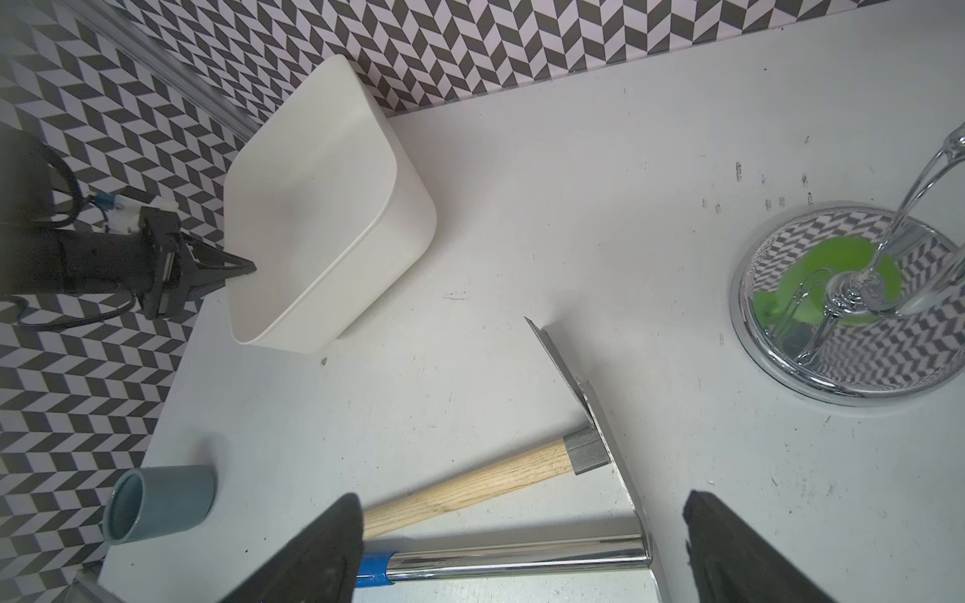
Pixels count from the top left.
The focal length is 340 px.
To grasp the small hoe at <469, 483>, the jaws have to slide left.
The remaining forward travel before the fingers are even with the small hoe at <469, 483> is 0.147 m.
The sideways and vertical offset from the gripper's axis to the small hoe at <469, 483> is 0.026 m left and 0.183 m down.
